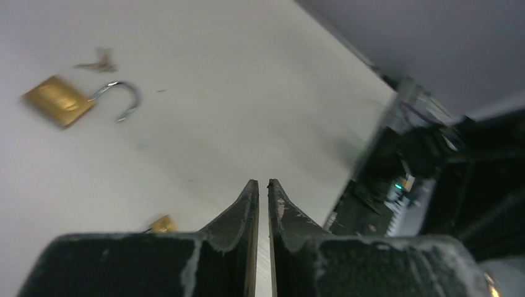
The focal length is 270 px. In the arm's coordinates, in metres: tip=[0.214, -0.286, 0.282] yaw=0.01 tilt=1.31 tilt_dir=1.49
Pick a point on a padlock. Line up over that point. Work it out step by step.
Padlock: at (55, 97)
Going straight down, the gripper lands at: (202, 235)
Error right in the picture ≈ -0.217 m
Error up in the picture ≈ 0.169 m
Picture right, in the arm's axes = (cos(yaw), sin(yaw)) = (cos(0.01), sin(0.01)) = (1.000, 0.010)
Picture up, in the arm's axes = (-sin(yaw), cos(yaw)) = (-0.010, 1.000)
Move = error right × picture right + error up × picture up = -0.217 × (1.000, 0.010) + 0.169 × (-0.010, 1.000) = (-0.219, 0.167) m
Target = tip + move = (0.214, -0.286) + (-0.219, 0.167) = (-0.005, -0.119) m
Length of the move = √((-0.219)² + 0.167²) = 0.275 m
Lined up to begin with (within 0.02 m)? 0.275 ≥ 0.02, so no
